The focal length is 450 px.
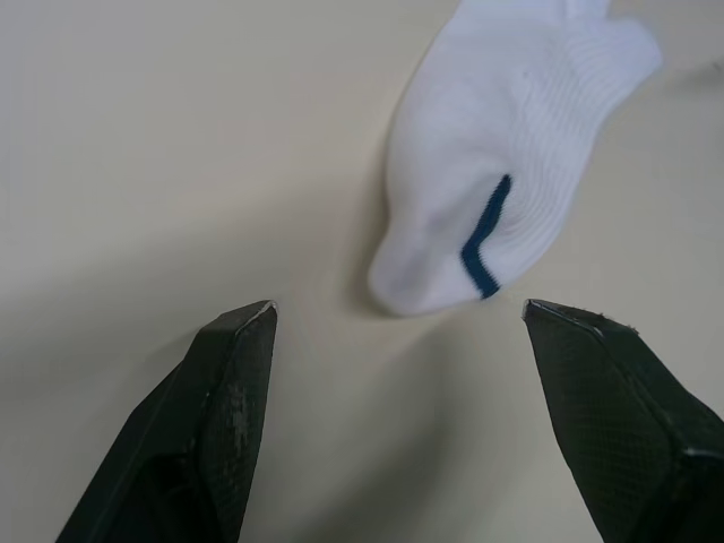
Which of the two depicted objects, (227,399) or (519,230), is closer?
(227,399)

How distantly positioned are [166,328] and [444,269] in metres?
0.07

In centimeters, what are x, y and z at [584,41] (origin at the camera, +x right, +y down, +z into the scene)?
(11.2, -11.5, 21.8)

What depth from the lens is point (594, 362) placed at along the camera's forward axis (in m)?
0.07

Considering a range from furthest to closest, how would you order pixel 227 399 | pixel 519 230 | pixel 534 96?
1. pixel 534 96
2. pixel 519 230
3. pixel 227 399

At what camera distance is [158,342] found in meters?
0.10

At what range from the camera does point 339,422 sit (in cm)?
10.6

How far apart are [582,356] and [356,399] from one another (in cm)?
5.4

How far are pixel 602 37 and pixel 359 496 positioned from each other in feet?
0.82

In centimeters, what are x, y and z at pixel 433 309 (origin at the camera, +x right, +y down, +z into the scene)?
(2.1, 1.1, 12.5)

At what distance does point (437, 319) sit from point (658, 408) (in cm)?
6.8

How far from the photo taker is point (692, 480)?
56mm

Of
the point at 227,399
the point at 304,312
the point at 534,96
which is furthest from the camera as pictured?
the point at 534,96

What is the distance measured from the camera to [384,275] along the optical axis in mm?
123

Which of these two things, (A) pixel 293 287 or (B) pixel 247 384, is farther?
(A) pixel 293 287

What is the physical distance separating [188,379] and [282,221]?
0.06 metres

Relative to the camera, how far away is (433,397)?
0.384ft

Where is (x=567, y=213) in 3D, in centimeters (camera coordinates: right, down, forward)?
(7.5, -2.1, 15.9)

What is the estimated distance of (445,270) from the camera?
0.12 m

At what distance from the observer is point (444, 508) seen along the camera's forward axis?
0.350 ft

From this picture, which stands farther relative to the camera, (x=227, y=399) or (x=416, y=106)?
(x=416, y=106)

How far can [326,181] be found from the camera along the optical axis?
0.424ft

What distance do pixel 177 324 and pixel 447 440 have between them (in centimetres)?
7.2
